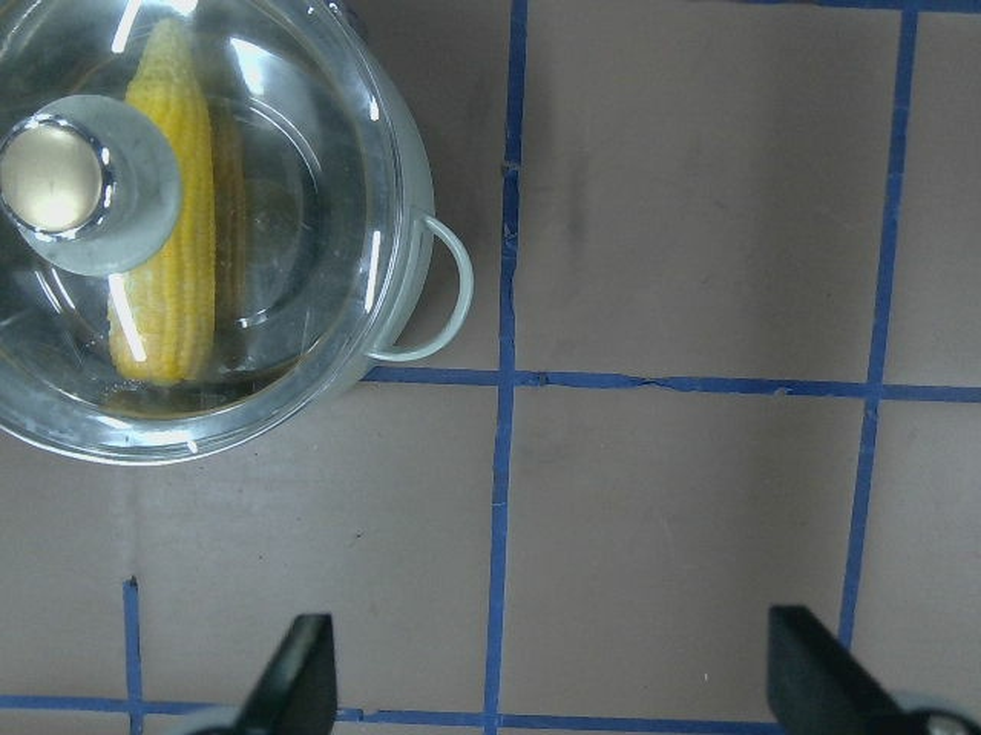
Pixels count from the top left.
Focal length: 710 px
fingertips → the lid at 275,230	31 cm
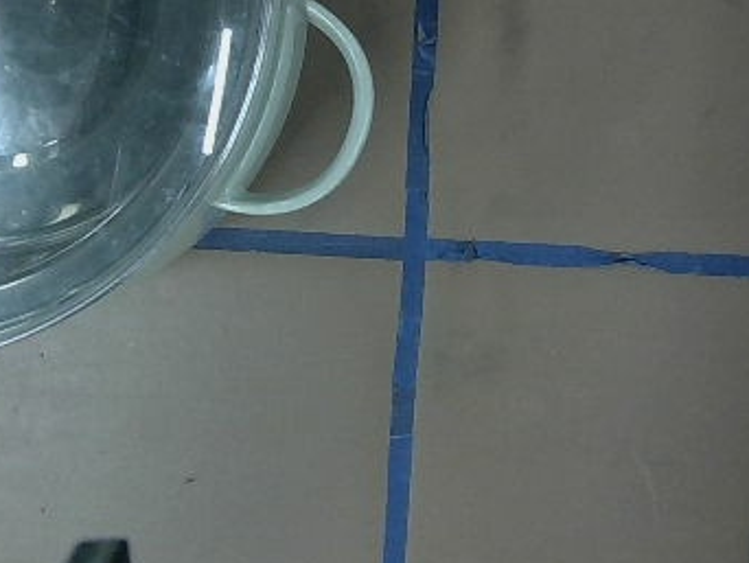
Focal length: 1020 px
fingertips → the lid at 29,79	28 cm
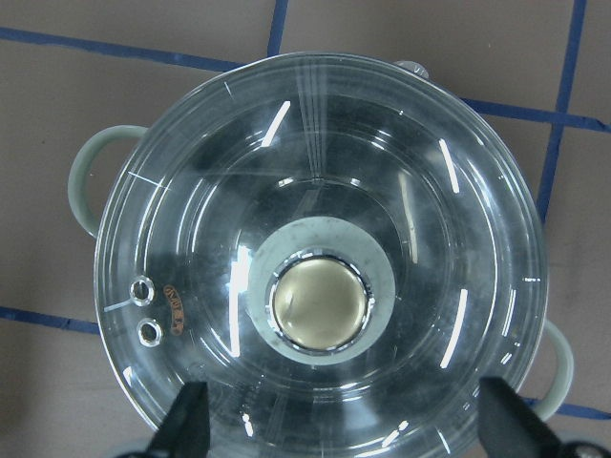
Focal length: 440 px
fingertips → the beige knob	3 cm
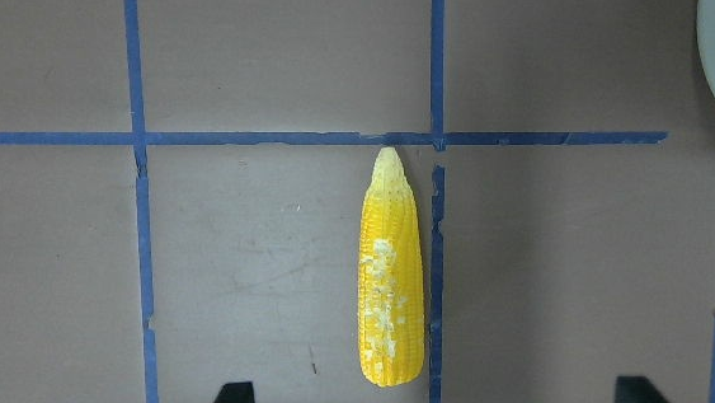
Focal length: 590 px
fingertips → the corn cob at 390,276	28 cm
